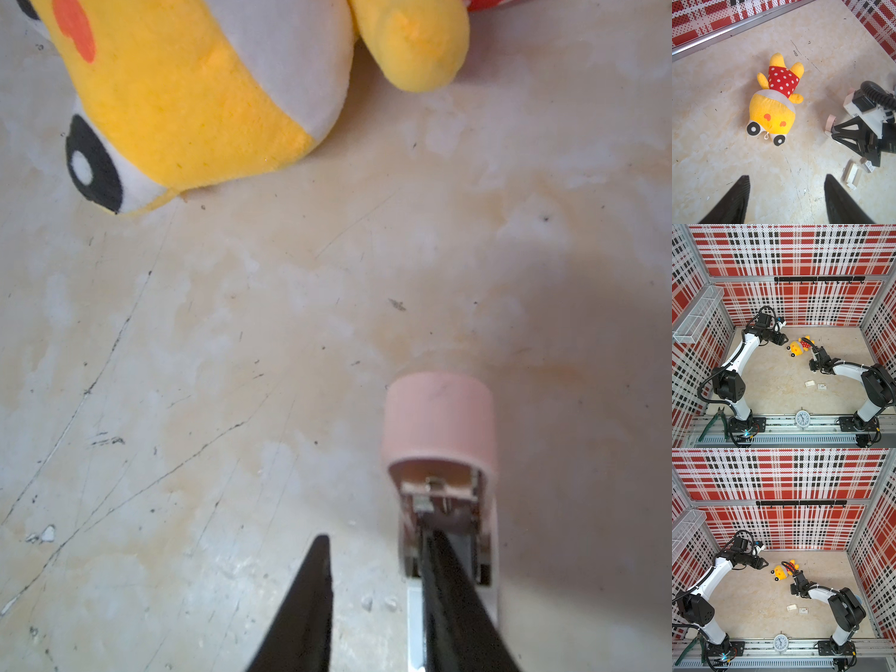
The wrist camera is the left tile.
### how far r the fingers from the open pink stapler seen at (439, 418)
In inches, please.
1.8 inches

